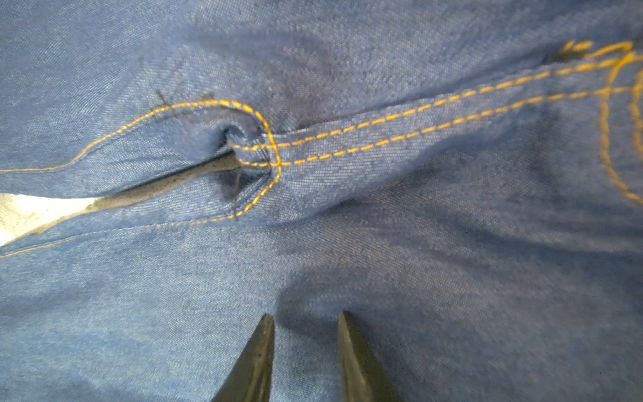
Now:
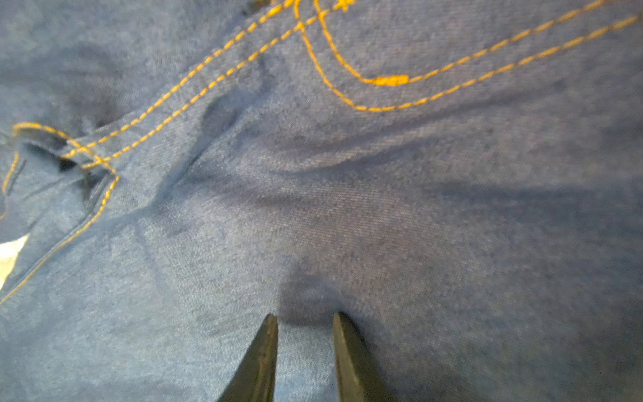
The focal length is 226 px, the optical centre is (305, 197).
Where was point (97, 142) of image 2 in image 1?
[291, 143]
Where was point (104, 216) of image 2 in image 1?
[234, 220]
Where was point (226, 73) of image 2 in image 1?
[481, 113]
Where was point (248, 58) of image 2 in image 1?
[512, 105]
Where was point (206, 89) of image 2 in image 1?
[449, 124]
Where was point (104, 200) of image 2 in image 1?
[249, 206]
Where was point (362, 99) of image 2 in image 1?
[639, 187]
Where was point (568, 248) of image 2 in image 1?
out of view
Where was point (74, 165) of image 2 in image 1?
[244, 156]
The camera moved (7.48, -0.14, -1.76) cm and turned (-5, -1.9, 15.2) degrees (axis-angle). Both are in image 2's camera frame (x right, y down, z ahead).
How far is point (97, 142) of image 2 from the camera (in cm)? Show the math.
In image 1: (291, 143)
Lens distortion: small
Corrected for the turn = (291, 143) rotated by (5, 1.9, -15.2) degrees = (282, 127)
Shift in x = 282 - 97 = 185 px
Pixels from centre = 282 - 305 = -23 px
Depth = (focal length · move right - pixels from centre · move ahead) / shift = (226 · 7.48 - (-23) · (-1.76)) / 185 = (1690.48 - 40.48) / 185 = 1650 / 185 = 8.9 cm
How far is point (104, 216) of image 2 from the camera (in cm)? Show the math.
In image 1: (234, 220)
Lens distortion: small
Corrected for the turn = (234, 220) rotated by (5, 1.9, -15.2) degrees = (248, 217)
Shift in x = 248 - 104 = 144 px
Pixels from centre = 248 - 305 = -57 px
Depth = (focal length · move right - pixels from centre · move ahead) / shift = (226 · 7.48 - (-57) · (-1.76)) / 144 = (1690.48 - 100.32) / 144 = 1590.16 / 144 = 11.0 cm
